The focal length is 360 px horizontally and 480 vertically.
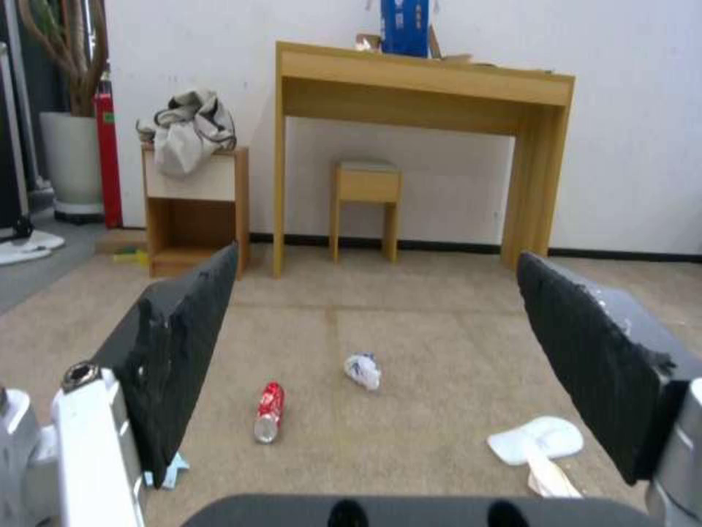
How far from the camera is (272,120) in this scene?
200.9 cm

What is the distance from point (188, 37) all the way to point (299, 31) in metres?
0.587

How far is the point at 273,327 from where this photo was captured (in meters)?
1.337

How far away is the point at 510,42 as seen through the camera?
2.058 m

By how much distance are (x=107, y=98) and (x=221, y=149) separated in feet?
3.252

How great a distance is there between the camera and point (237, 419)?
92.8cm

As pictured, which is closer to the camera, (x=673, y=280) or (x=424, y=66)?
(x=424, y=66)

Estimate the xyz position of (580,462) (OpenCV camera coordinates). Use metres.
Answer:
(0.573, 0.370, 0.879)

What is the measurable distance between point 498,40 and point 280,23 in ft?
4.057

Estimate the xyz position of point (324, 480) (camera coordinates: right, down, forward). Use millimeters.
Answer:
(-56, 360, 792)

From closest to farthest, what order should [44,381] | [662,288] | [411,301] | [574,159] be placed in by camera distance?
[44,381], [411,301], [662,288], [574,159]

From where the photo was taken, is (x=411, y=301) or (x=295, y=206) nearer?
(x=411, y=301)

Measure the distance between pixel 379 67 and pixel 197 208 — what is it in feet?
3.484

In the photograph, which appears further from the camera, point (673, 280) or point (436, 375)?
point (673, 280)

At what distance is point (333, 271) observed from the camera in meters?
1.849

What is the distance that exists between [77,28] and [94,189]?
0.812 metres

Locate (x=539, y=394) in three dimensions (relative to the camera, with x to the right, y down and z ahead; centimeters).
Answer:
(58.9, 30.4, 110.4)

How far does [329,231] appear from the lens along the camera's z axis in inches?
84.80

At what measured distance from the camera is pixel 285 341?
1.264m

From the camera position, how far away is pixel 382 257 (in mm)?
2080

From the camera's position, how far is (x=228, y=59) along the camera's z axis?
1.929m

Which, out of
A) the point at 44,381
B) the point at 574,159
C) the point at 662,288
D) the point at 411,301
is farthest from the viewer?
the point at 574,159

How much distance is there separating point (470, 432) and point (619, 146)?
209.4 centimetres
